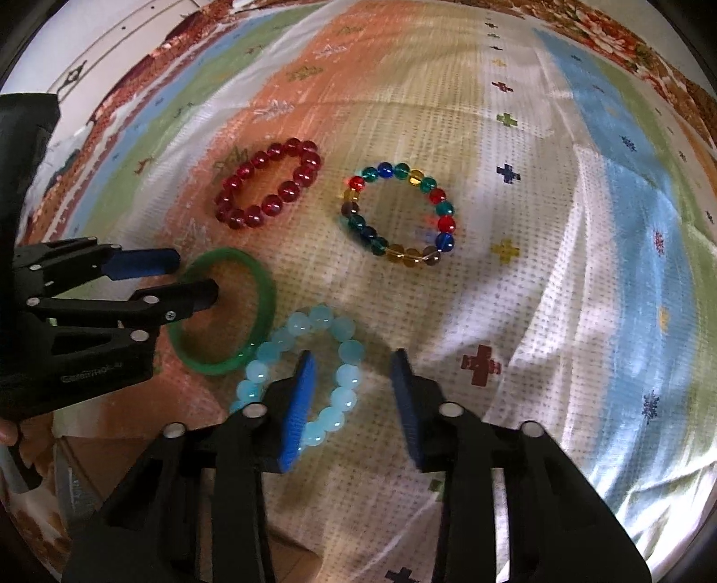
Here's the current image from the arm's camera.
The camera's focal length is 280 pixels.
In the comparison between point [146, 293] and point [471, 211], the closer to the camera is point [146, 293].
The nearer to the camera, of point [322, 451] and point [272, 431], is point [272, 431].
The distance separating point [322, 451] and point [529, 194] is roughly 17.7 cm.
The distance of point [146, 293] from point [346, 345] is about 9.8 cm.
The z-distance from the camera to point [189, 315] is 11.9 cm.
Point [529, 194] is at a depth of 13.3 cm.
